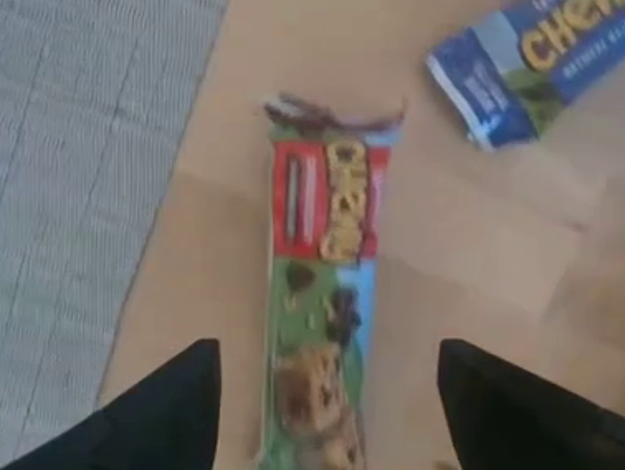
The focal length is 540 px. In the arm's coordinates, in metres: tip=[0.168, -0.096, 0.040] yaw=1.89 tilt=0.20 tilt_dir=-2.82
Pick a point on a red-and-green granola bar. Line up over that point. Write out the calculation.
Red-and-green granola bar: at (323, 323)
Spot straight below the gripper: (312, 327)
Offset right in the image ≈ 0.003 m
Offset up in the image ≈ 0.001 m
Image right, in the arm's axes = (cos(yaw), sin(yaw)) = (cos(1.89), sin(1.89)) = (-0.314, 0.949)
Image up, in the arm's axes = (-sin(yaw), cos(yaw)) = (-0.949, -0.314)
Move = offset right * image right + offset up * image up = 0.003 * (-0.314, 0.949) + 0.001 * (-0.949, -0.314) = (-0.002, 0.003) m
New position = tip + move = (0.168, -0.096) + (-0.002, 0.003) = (0.166, -0.093) m
Length of the move = sqrt((-0.002)^2 + 0.003^2) = 0.004 m
Lined up before the move (within 0.02 m)? 0.004 < 0.02, so yes
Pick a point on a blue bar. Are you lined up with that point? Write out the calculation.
Blue bar: at (549, 50)
Spot straight below the gripper: (312, 327)
Offset right in the image ≈ 0.061 m
Offset up in the image ≈ 0.073 m
Image right, in the arm's axes = (cos(yaw), sin(yaw)) = (cos(1.89), sin(1.89)) = (-0.314, 0.949)
Image up, in the arm's axes = (-sin(yaw), cos(yaw)) = (-0.949, -0.314)
Move = offset right * image right + offset up * image up = 0.061 * (-0.314, 0.949) + 0.073 * (-0.949, -0.314) = (-0.088, 0.035) m
New position = tip + move = (0.168, -0.096) + (-0.088, 0.035) = (0.080, -0.061) m
Length of the move = sqrt((-0.088)^2 + 0.035^2) = 0.095 m
Lined up (within 0.02 m)? 0.095 >= 0.02, so no
